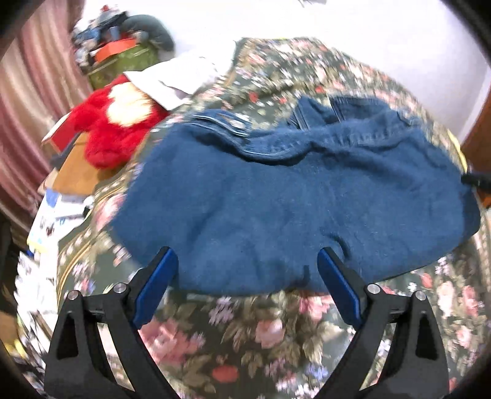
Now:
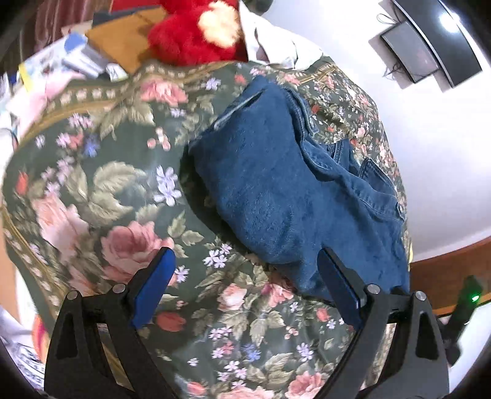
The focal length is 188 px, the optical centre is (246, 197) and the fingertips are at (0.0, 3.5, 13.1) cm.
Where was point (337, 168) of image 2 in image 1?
[308, 135]
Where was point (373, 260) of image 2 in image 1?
[413, 195]
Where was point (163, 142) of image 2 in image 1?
[124, 254]
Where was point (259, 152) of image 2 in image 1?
[188, 206]
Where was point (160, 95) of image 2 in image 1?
[107, 218]
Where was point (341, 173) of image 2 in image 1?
[312, 138]
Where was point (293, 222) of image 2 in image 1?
[260, 248]
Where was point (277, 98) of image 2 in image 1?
[184, 135]
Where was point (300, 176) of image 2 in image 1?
[258, 186]
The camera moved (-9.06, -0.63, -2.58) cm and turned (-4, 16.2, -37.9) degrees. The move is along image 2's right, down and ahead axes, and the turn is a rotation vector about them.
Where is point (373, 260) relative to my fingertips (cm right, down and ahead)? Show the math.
Same point in image 1: (413, 195)
Lens distortion: noticeable, but triangulation still works here
With the camera's turn undone = (413, 195) rotated by (4, -16.2, 37.9) degrees = (314, 254)
Parallax in x = 314 − 373 = -59 px
Pixels from centre = 314 − 246 = 68 px
Depth = (focal length × move right − pixels from centre × move ahead) / parallax = (188 × (-9.06) − 68 × (-2.58)) / (-59) = (-1703.28 − (-175.44)) / (-59) = -1527.84 / (-59) = 25.9 cm
Right of the camera ≈ 22.1 cm
Down from the camera ≈ 10.9 cm
Offset = (right, down, depth) − fingertips = (22.1, 10.9, 25.9) − (0.0, 3.5, 13.1) = (22.1, 7.4, 12.8) cm
Between the fingers? no
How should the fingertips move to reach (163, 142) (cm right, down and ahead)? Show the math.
Same point in image 1: (124, 254)
Lens distortion: too large to triangulate
Depth ≈ 13.0 cm
Right of the camera ≈ -6.4 cm
Down from the camera ≈ -4.2 cm
Offset = (right, down, depth) − fingertips = (-6.4, -4.2, 13.0) − (0.0, 3.5, 13.1) = (-6.4, -7.7, -0.1) cm
Between the fingers? no
